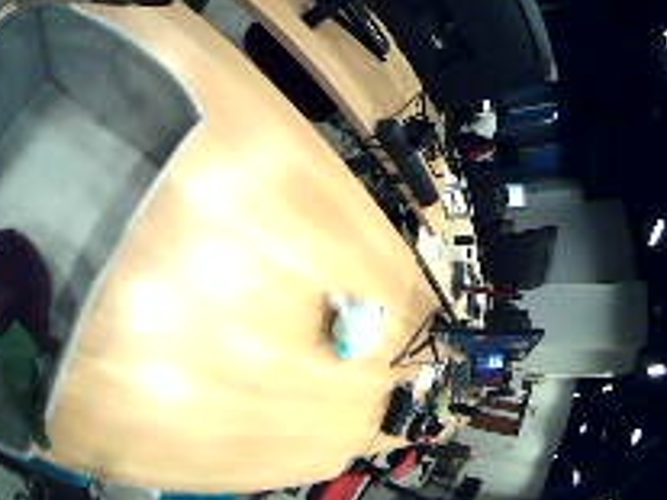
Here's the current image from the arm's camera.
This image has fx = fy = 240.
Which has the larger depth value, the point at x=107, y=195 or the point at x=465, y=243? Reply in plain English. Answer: Between the point at x=107, y=195 and the point at x=465, y=243, the greater distance from the camera belongs to the point at x=465, y=243.
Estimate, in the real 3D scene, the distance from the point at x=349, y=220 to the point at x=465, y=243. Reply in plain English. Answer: Going straight from the point at x=349, y=220 to the point at x=465, y=243 covers 41.6 inches.
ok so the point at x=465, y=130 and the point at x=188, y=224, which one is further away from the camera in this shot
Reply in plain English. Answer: Measured from the camera, the farther of the point at x=465, y=130 and the point at x=188, y=224 is the point at x=465, y=130.
